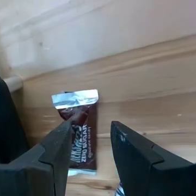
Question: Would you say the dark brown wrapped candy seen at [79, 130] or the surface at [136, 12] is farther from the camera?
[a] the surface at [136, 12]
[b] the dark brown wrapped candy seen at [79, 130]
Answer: [b] the dark brown wrapped candy seen at [79, 130]

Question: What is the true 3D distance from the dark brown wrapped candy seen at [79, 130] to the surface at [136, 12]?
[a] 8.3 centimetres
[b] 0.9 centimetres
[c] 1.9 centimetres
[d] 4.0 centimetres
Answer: [a] 8.3 centimetres

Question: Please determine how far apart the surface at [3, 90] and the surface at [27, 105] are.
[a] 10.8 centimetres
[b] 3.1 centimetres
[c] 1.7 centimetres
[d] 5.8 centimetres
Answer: [b] 3.1 centimetres

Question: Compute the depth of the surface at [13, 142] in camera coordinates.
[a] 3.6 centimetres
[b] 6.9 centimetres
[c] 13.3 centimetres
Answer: [c] 13.3 centimetres

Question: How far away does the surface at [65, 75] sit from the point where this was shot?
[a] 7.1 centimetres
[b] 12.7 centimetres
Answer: [b] 12.7 centimetres

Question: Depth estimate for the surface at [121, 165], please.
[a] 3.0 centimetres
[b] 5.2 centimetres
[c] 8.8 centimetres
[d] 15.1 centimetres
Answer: [c] 8.8 centimetres

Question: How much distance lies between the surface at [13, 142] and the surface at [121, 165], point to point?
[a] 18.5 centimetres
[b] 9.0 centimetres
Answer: [b] 9.0 centimetres

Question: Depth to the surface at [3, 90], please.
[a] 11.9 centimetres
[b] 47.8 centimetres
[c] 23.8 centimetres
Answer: [a] 11.9 centimetres

